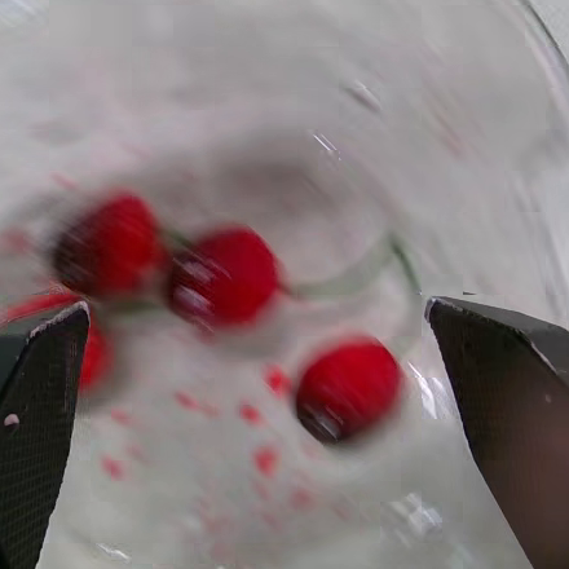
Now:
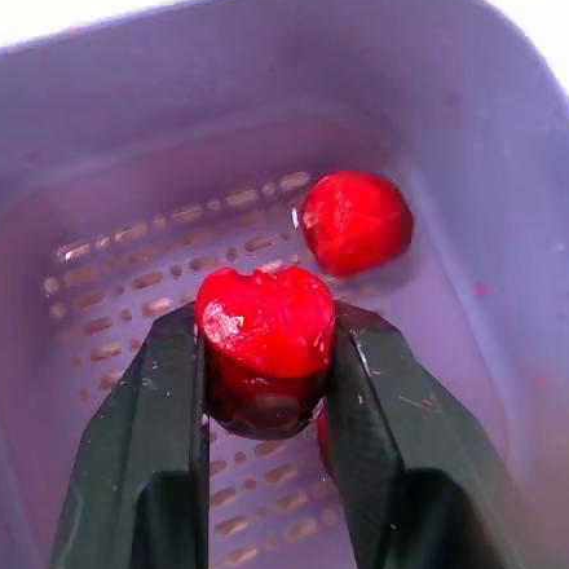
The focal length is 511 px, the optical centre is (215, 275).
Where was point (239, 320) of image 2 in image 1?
moved
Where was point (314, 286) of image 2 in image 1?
moved
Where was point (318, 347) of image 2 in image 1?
moved
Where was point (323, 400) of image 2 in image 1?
on the gripper
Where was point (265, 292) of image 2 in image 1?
moved
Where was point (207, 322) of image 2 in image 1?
moved
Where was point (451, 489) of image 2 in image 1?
on the gripper
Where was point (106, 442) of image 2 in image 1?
on the gripper
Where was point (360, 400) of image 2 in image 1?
on the gripper
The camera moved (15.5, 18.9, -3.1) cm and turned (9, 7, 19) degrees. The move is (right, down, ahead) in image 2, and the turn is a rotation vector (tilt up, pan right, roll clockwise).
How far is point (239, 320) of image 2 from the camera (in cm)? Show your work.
In image 1: it moved, so can't triangulate
Estimated depth: about 8.0 cm
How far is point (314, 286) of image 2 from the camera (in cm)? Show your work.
In image 1: it moved, so can't triangulate
Estimated depth: about 8.3 cm
